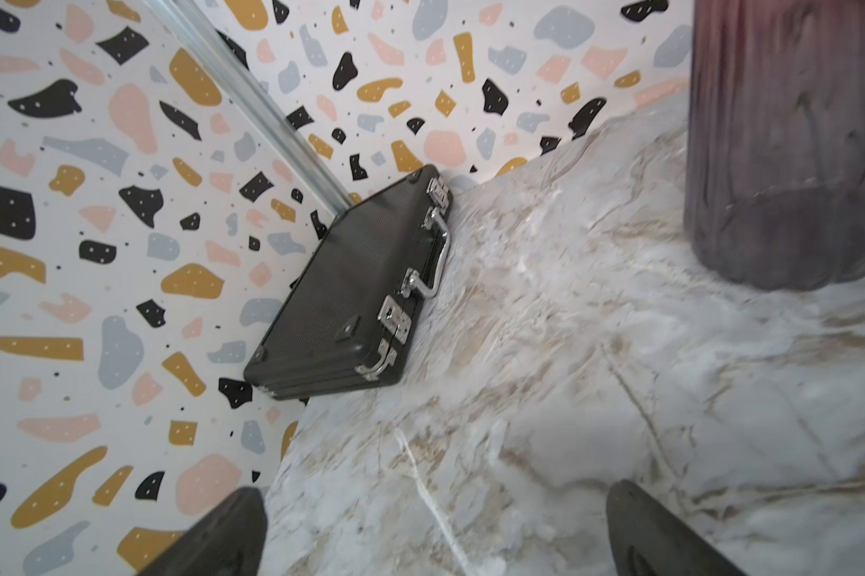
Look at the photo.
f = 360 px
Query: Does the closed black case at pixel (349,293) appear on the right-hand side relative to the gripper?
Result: No.
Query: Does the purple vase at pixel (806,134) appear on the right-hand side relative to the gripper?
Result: Yes.
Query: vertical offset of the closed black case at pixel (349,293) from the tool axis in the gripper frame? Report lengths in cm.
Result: Move 8.0cm down.
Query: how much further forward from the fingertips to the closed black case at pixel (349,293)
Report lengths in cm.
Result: Estimated 28.2cm.
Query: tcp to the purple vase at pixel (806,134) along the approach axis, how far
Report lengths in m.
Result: Looks like 0.106m.
